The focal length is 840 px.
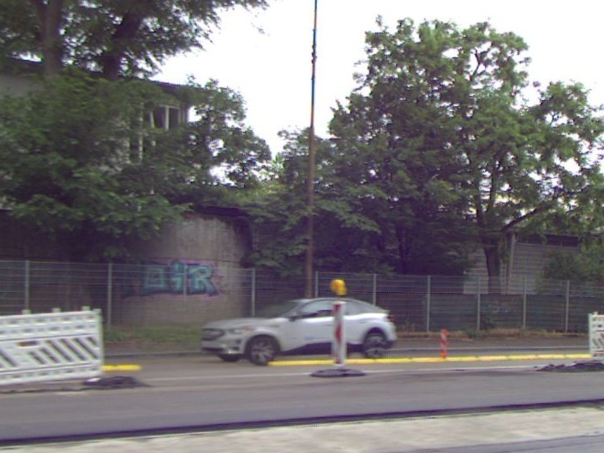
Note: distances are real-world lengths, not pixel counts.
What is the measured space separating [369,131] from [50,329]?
22.2 meters

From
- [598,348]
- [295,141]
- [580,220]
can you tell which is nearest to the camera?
[598,348]

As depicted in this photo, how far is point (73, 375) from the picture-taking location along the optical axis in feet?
43.1

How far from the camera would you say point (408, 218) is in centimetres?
3145

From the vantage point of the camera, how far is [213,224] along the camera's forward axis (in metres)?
29.4

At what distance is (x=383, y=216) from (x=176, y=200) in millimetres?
9804

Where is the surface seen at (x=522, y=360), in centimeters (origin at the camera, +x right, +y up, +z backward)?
(460, -271, -1736)

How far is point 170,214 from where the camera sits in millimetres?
28766

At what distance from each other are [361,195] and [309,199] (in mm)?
1900

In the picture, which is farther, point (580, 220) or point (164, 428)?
point (580, 220)

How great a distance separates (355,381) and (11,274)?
19.5m

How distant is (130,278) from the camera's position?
28.8m

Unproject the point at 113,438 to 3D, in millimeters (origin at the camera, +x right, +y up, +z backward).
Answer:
(-1862, -2019, -8238)

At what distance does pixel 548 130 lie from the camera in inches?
1320

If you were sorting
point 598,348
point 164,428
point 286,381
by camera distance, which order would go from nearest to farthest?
point 164,428 < point 286,381 < point 598,348

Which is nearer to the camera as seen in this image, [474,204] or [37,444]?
[37,444]

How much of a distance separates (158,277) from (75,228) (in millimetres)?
3227

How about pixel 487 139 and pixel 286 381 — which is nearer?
pixel 286 381

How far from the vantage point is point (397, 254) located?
33780mm

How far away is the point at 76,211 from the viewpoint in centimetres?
2596

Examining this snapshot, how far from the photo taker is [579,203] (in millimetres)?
33818

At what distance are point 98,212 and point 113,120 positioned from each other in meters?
5.82

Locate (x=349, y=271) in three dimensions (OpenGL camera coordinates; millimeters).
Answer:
(1939, -1791, -34255)
